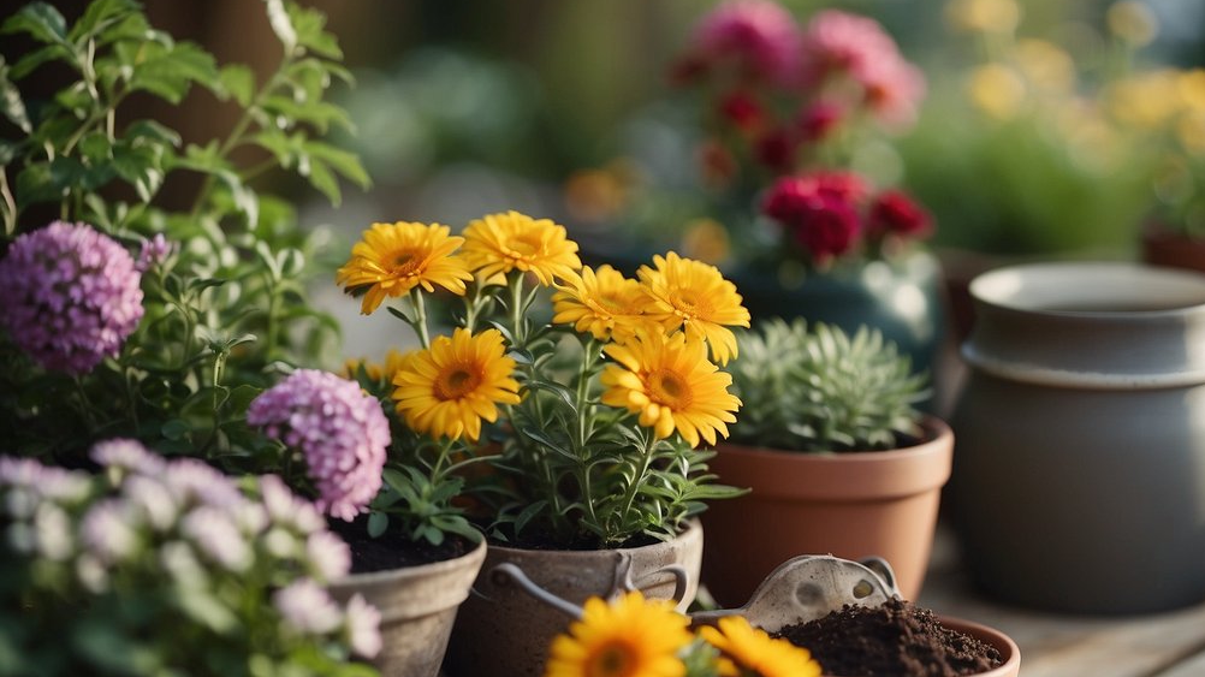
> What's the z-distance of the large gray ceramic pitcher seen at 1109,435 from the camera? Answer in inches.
56.4 in
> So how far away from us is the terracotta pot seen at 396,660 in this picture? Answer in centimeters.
112.2 cm
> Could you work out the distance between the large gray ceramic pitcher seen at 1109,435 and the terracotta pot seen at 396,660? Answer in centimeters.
48.4 cm
